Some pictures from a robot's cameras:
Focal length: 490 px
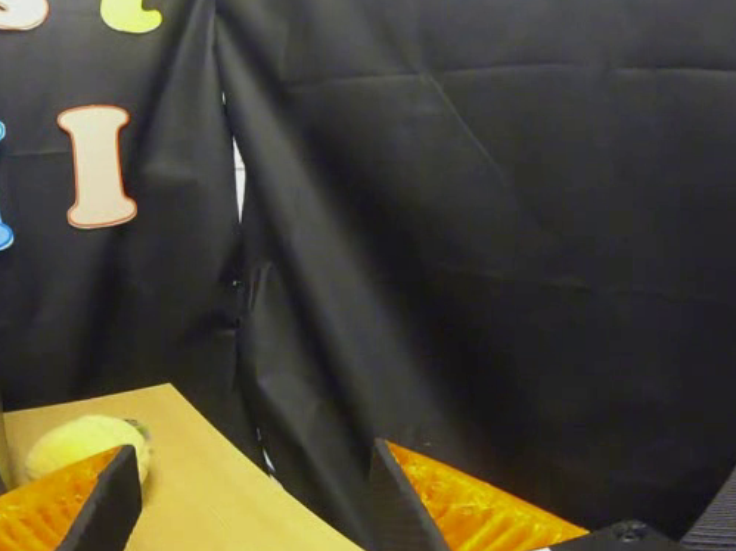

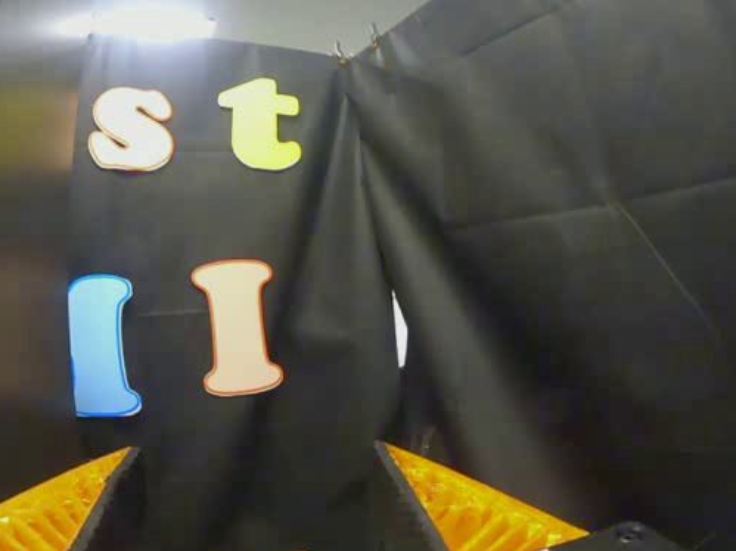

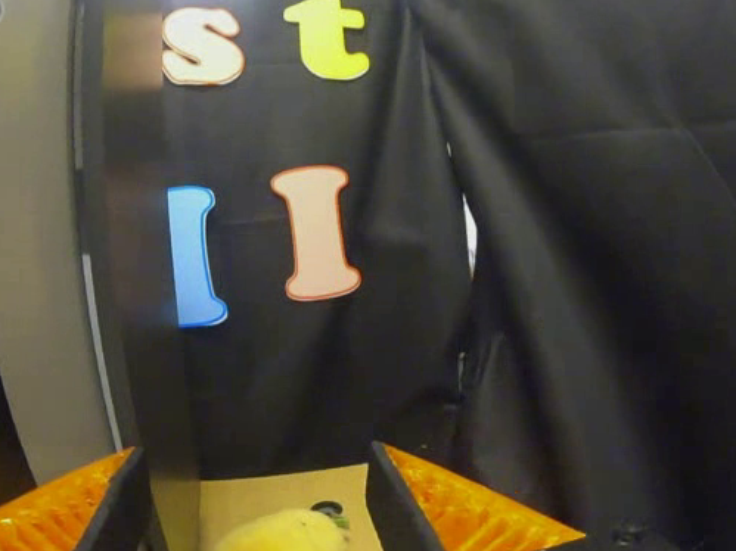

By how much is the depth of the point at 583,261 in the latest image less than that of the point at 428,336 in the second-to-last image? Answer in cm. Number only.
15
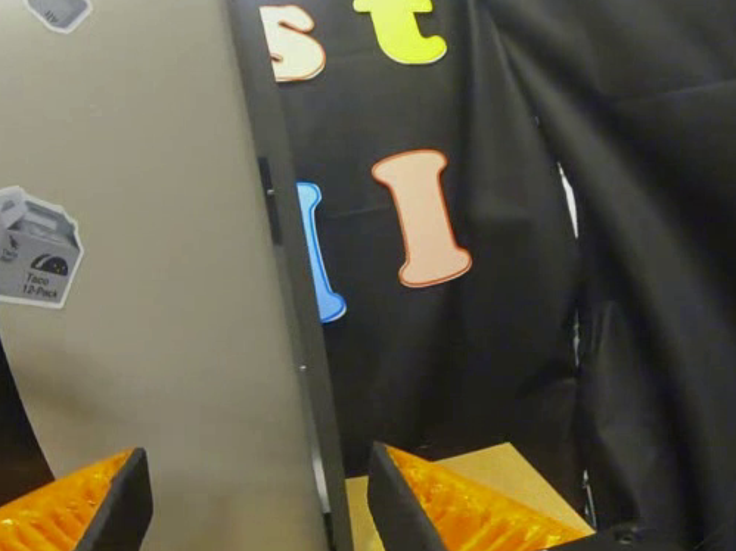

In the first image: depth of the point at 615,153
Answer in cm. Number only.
58
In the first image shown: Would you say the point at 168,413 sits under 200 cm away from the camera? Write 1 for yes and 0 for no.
1
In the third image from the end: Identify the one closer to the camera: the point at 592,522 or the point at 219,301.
point at 592,522
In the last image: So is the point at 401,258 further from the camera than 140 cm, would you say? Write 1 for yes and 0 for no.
0
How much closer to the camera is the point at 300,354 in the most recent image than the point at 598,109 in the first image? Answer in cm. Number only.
29
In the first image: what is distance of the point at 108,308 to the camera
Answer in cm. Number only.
95
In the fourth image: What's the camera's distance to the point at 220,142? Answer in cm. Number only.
24
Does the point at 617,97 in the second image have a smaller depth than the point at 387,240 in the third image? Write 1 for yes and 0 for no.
1
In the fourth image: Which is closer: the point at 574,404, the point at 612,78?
point at 612,78
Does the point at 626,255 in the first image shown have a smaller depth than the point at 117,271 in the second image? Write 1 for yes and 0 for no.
1
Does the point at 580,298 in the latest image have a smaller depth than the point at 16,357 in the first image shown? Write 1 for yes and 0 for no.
0
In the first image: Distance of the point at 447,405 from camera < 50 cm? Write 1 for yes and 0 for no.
0
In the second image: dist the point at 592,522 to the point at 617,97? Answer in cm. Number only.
67
